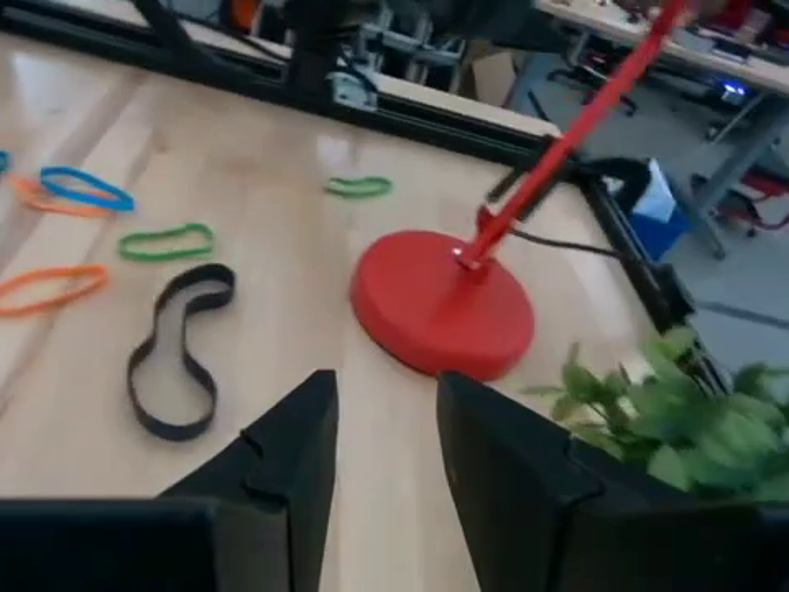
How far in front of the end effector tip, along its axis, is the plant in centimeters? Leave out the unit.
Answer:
7.5
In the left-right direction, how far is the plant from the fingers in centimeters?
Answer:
right by 15.1
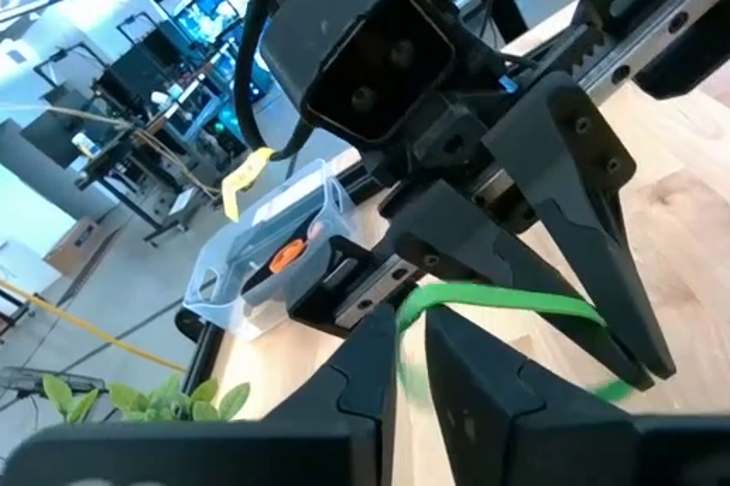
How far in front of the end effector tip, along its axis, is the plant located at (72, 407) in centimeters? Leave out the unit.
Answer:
10.9
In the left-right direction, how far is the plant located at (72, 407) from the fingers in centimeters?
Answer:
left by 17.4
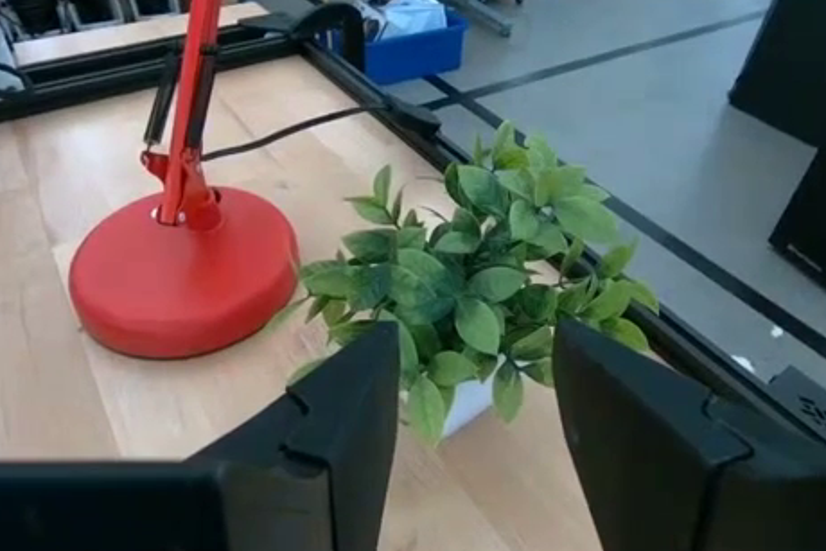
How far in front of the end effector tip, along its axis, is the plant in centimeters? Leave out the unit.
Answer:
10.6
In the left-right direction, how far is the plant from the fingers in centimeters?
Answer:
left by 0.2
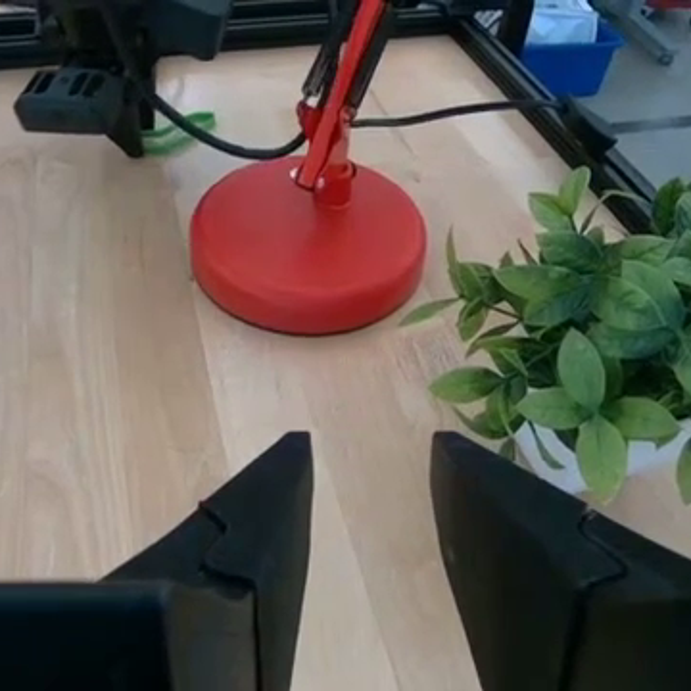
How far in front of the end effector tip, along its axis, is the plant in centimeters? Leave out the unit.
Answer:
8.6
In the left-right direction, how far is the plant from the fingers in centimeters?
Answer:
right by 9.3
